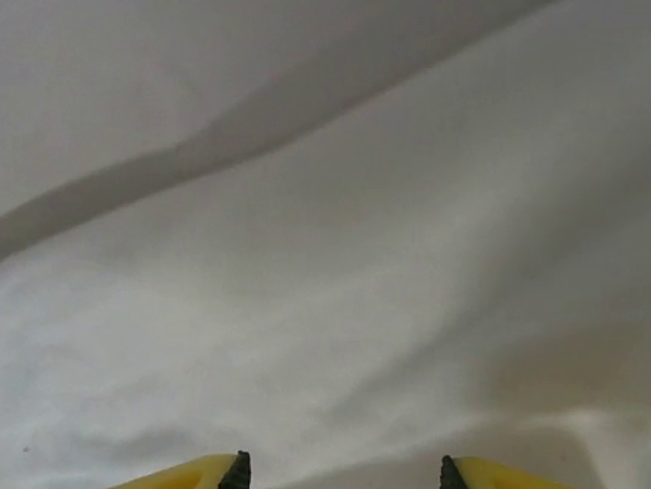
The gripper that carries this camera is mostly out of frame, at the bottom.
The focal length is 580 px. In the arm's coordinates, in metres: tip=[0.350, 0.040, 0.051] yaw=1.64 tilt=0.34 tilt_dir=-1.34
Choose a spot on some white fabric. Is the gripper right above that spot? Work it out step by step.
White fabric: at (536, 263)
Going straight down, the gripper lands at: (399, 358)
Error right in the picture ≈ 0.023 m
Error up in the picture ≈ 0.027 m
Picture right, in the arm's axes = (cos(yaw), sin(yaw)) = (cos(1.64), sin(1.64)) = (-0.069, 0.998)
Picture up, in the arm's axes = (-sin(yaw), cos(yaw)) = (-0.998, -0.069)
Move = error right × picture right + error up × picture up = 0.023 × (-0.069, 0.998) + 0.027 × (-0.998, -0.069) = (-0.029, 0.021) m
Goal = tip + move = (0.350, 0.040) + (-0.029, 0.021) = (0.321, 0.061) m
Length of the move = √((-0.029)² + 0.021²) = 0.036 m
Lined up (within 0.02 m)? 0.036 ≥ 0.02, so no
